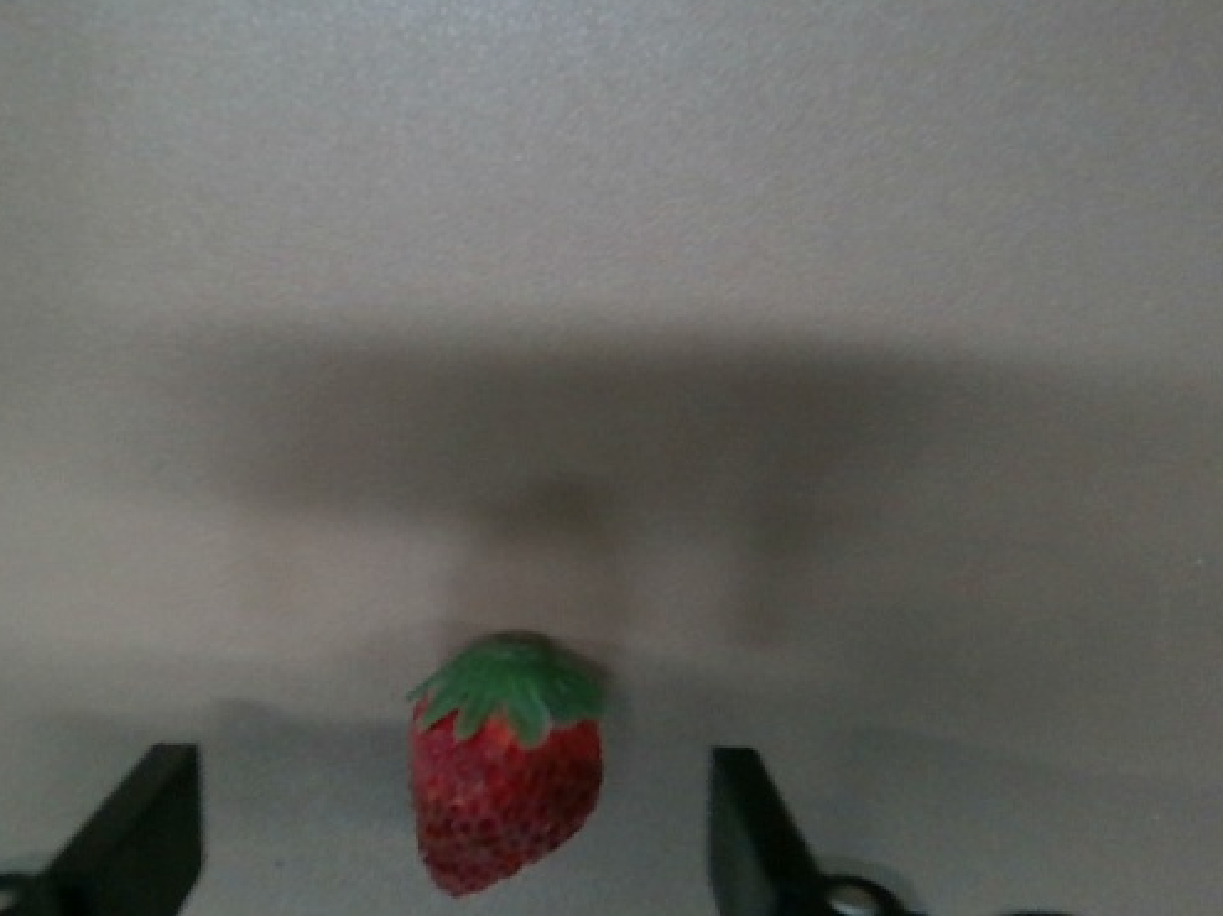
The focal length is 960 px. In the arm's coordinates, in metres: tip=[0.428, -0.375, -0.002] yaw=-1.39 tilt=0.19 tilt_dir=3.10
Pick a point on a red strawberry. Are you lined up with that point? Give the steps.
Red strawberry: at (503, 736)
Where the gripper would land: (455, 777)
Error right in the picture ≈ 0.010 m
Error up in the picture ≈ 0.020 m
Picture right, in the arm's axes = (cos(yaw), sin(yaw)) = (cos(-1.39), sin(-1.39)) = (0.180, -0.984)
Picture up, in the arm's axes = (-sin(yaw), cos(yaw)) = (0.984, 0.180)
Move = error right × picture right + error up × picture up = 0.010 × (0.180, -0.984) + 0.020 × (0.984, 0.180) = (0.021, -0.006) m
Target = tip + move = (0.428, -0.375) + (0.021, -0.006) = (0.449, -0.381) m
Distance to move = √(0.021² + (-0.006)²) = 0.022 m
Lined up (within 0.02 m)? 0.022 ≥ 0.02, so no
